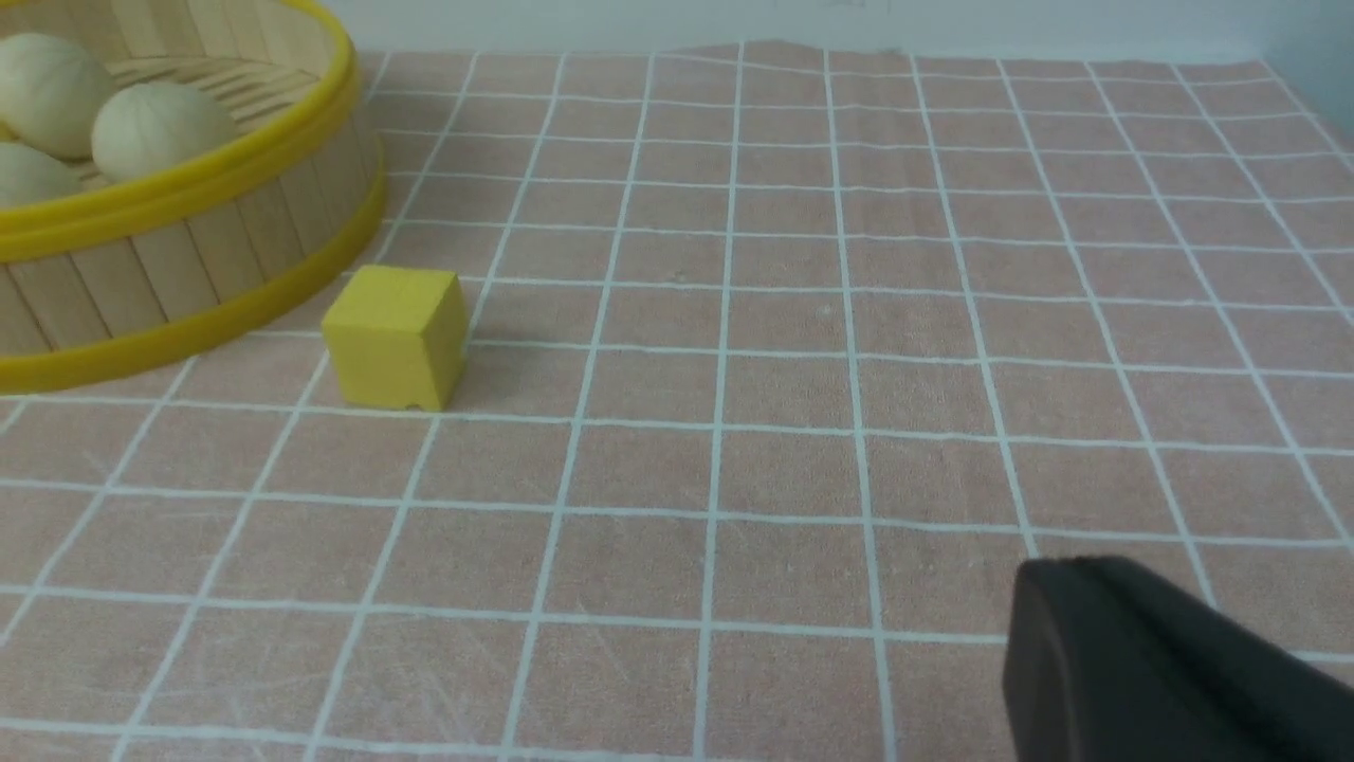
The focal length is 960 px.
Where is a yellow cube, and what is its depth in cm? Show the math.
Position in the image: (397, 321)
Opposite edges: (323, 331), (462, 343)
Span in the image = √((462 − 323)² + (343 − 331)²) = 140 px
Physical span ≈ 4.8 cm
Distance = focal length × physical span / span in the image = 960 × 4.8 / 140 = 32.9 cm
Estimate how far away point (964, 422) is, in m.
0.330
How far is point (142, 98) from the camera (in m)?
0.362
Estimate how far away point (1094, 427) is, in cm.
32.7
